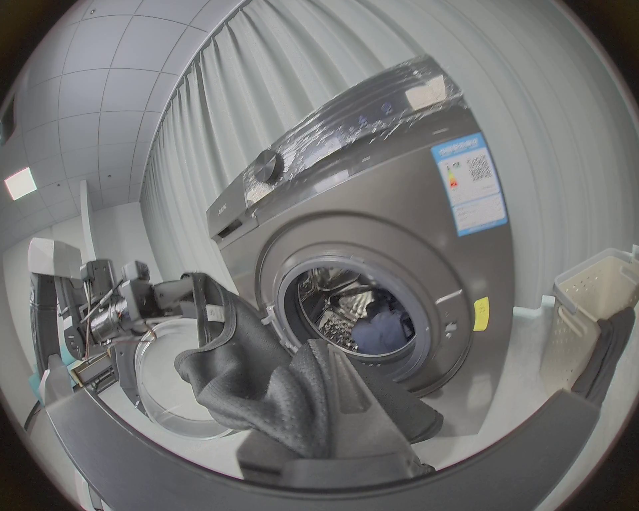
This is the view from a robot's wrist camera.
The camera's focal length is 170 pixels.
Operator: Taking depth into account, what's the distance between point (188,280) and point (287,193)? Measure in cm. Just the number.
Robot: 29.0
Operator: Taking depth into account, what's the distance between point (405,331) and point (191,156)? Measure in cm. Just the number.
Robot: 190.9
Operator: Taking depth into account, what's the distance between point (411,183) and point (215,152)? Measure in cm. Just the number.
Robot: 141.7
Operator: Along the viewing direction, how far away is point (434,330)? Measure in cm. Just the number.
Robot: 23.0
